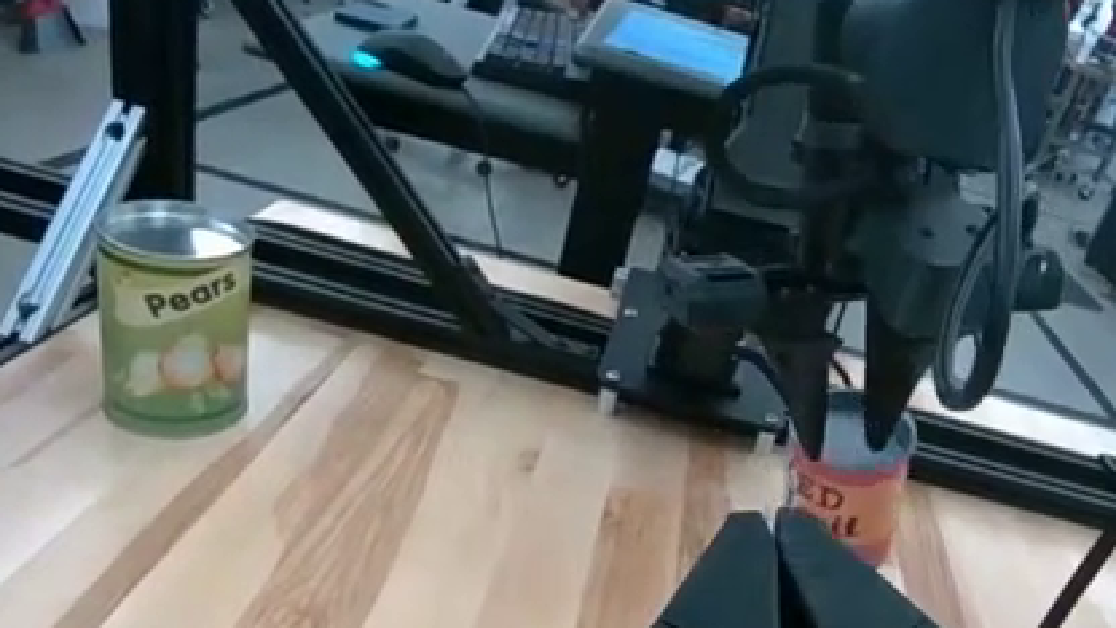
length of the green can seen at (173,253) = 11.7 centimeters
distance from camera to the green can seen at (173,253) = 40.2 centimeters
